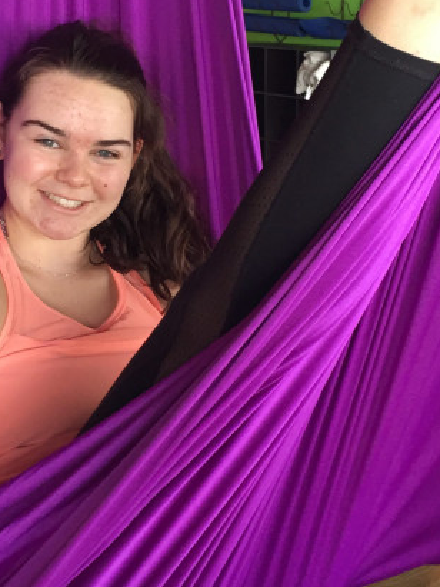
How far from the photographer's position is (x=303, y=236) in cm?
100

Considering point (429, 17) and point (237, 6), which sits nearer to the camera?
point (429, 17)

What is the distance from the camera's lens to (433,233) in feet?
3.77

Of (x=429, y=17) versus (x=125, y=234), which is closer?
(x=429, y=17)

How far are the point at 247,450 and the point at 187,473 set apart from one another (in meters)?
0.06

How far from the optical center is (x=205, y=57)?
1483 mm

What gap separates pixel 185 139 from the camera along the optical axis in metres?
1.52

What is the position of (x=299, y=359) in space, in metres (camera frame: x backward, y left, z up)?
(-1.00, -0.07, -0.06)

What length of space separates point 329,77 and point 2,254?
462mm

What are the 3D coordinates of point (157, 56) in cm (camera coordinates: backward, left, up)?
(-150, 8, 32)

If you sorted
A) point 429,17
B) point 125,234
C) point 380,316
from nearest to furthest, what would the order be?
point 429,17
point 380,316
point 125,234

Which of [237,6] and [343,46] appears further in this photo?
[237,6]

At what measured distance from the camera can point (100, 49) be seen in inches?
51.6

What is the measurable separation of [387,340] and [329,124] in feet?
1.01

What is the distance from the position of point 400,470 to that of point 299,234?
0.38 m

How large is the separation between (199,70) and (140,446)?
65 cm

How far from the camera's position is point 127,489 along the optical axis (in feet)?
3.17

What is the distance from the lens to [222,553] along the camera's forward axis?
1.05 meters

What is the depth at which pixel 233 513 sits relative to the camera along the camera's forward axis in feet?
3.42

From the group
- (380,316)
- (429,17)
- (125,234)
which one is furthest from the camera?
(125,234)

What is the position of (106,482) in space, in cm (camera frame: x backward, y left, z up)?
(-100, 10, -16)

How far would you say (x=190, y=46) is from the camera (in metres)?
1.48

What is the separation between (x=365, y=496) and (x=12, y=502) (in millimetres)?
390
